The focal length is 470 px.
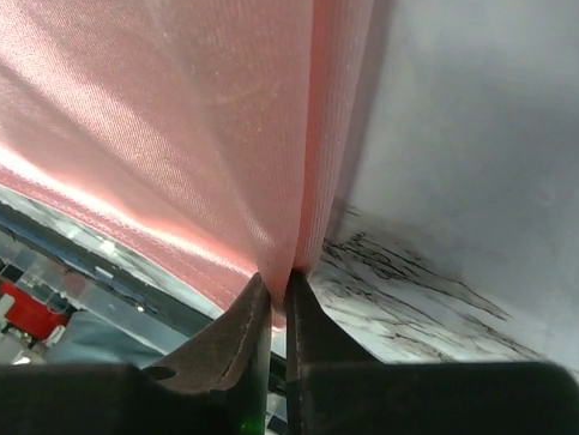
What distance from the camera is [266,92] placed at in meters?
0.079

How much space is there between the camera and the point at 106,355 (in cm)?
103.9

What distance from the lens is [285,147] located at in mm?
89

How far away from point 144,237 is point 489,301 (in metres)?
0.129

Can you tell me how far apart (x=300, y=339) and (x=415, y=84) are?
0.052m

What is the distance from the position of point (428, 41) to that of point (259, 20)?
0.024 metres

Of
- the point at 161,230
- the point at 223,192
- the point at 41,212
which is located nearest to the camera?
the point at 223,192

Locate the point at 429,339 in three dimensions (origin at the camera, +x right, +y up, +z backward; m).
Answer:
(0.043, -0.037, -0.142)

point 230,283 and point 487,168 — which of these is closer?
point 487,168

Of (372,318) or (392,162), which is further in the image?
(372,318)

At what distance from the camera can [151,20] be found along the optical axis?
0.079 m

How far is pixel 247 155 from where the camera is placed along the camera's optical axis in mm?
98

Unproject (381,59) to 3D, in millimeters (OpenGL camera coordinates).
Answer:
(12, 21, -62)

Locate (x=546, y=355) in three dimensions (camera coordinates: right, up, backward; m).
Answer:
(0.063, -0.034, -0.112)

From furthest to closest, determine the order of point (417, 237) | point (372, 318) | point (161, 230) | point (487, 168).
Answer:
point (161, 230)
point (372, 318)
point (417, 237)
point (487, 168)

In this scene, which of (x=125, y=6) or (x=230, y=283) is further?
(x=230, y=283)

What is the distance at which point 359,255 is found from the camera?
0.116 meters

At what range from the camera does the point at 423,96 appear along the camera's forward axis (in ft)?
0.209

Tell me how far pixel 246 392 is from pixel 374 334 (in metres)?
0.087

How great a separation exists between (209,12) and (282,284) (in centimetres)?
8.5

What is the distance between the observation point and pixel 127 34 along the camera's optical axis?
8.6cm

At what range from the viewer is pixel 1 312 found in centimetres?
189.3

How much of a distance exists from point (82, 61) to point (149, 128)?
20mm
